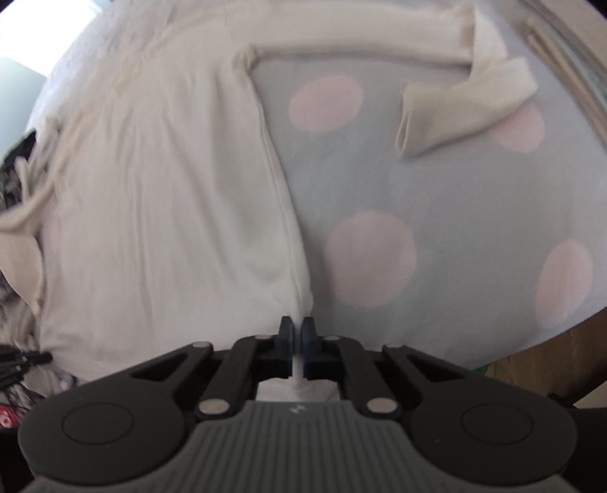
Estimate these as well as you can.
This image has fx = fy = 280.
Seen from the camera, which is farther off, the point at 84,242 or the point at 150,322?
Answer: the point at 84,242
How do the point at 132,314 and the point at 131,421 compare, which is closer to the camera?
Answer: the point at 131,421
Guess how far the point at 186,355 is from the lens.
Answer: 3.1in
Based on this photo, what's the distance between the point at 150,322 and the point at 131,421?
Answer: 10.2in
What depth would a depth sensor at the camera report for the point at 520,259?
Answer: 6.9in
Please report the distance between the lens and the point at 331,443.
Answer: 1.8in
